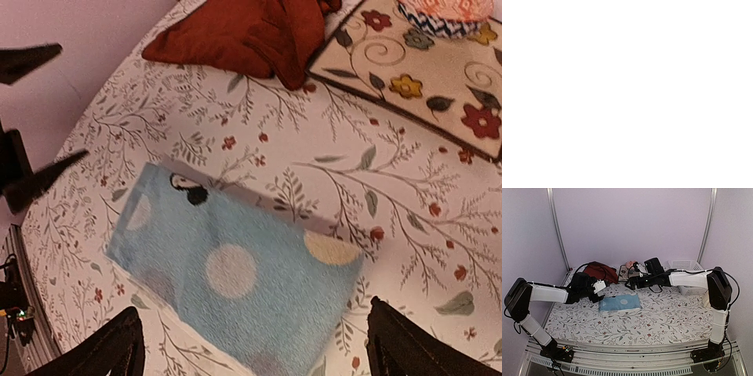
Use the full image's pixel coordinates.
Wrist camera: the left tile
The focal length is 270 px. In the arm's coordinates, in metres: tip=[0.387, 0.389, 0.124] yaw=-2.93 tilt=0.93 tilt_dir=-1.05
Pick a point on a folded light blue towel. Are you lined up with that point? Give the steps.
Folded light blue towel: at (235, 274)
Spot straight below the gripper: (306, 310)
Error right in the image: about -0.057 m
Error up in the image: about 0.031 m
Image right, in the arm's axes = (cos(yaw), sin(yaw)) = (cos(-2.93), sin(-2.93)) = (-0.978, -0.210)
Image up, in the arm's axes = (-sin(yaw), cos(yaw)) = (0.210, -0.978)
Move = error right * image right + error up * image up = -0.057 * (-0.978, -0.210) + 0.031 * (0.210, -0.978) = (0.062, -0.018) m
New position = tip + move = (0.387, 0.389) + (0.062, -0.018) = (0.449, 0.371) m
Distance to move = sqrt(0.062^2 + (-0.018)^2) = 0.065 m
Lined up (within 0.02 m)? 0.065 >= 0.02, so no
